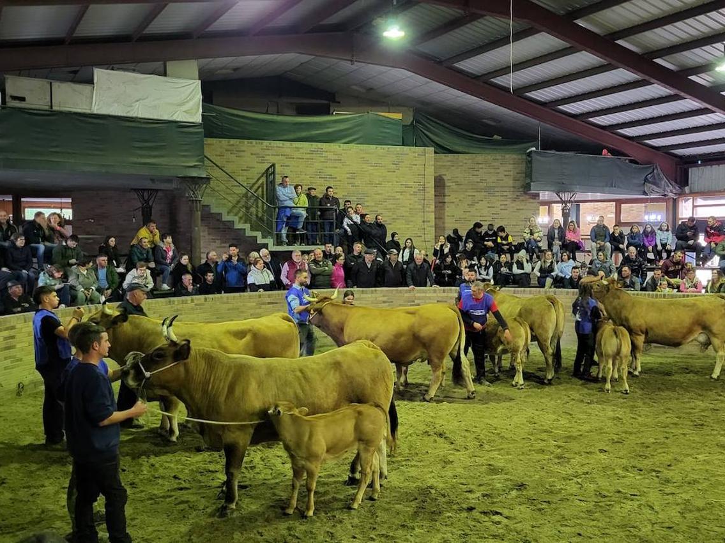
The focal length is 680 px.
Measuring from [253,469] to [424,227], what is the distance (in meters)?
16.3

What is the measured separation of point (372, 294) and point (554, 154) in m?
11.2

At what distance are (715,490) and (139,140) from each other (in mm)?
14302

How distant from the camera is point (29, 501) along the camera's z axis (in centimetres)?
661

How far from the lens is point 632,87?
2007cm

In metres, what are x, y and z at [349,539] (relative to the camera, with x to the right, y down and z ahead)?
(-0.12, 2.32, 5.84)

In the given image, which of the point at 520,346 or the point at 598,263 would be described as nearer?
the point at 520,346

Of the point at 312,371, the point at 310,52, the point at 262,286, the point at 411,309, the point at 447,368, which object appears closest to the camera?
the point at 312,371

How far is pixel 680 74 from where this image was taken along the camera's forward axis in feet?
61.1

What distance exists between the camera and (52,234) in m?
14.7

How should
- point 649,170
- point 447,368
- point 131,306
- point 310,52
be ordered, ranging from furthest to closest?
point 649,170
point 310,52
point 447,368
point 131,306

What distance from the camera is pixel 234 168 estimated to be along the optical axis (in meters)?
20.2

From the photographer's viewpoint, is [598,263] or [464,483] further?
[598,263]

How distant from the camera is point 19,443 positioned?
830 cm

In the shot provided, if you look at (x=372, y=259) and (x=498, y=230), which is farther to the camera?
(x=498, y=230)

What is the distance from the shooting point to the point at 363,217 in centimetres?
1958

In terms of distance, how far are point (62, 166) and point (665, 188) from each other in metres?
20.7

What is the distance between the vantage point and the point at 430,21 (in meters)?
19.3

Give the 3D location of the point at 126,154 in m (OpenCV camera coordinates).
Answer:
(-5.69, -2.82, 16.34)

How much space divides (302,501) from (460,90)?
18165 mm

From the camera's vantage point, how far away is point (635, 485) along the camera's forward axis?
276 inches

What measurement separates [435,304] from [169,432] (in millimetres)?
4472

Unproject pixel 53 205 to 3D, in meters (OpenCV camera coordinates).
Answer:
(-11.56, -2.46, 25.34)
